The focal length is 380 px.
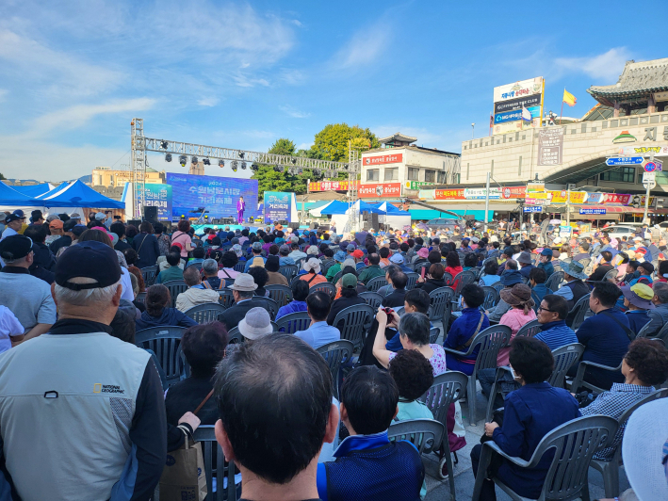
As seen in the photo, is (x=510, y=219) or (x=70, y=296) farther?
(x=510, y=219)

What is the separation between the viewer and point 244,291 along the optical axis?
413cm

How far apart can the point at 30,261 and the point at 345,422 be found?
2828 mm

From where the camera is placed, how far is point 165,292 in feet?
10.9

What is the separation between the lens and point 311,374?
2.90 feet

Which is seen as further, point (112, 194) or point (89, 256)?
point (112, 194)

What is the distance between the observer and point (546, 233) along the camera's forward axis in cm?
2027

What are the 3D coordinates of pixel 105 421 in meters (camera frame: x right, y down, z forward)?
(-0.79, 0.59, 1.31)

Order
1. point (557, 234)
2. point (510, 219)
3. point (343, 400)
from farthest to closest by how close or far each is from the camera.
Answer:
1. point (510, 219)
2. point (557, 234)
3. point (343, 400)

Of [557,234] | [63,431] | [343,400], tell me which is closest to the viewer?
[63,431]

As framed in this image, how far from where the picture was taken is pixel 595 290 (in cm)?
368

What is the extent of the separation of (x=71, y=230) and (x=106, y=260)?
19.3 ft

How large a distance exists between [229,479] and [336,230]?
19715mm

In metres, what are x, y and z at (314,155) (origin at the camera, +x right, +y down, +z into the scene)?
(-2.62, -12.51, 49.69)

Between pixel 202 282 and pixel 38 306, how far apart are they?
2.20m

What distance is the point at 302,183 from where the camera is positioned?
160 ft

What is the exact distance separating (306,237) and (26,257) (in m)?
9.54

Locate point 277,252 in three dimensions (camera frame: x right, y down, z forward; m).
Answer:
(-1.11, 0.05, 7.35)

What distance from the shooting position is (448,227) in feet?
81.0

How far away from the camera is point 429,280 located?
5706 mm

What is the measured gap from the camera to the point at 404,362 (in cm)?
214

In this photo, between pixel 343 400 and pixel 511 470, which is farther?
pixel 511 470

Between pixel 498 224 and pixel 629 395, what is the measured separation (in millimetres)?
26919
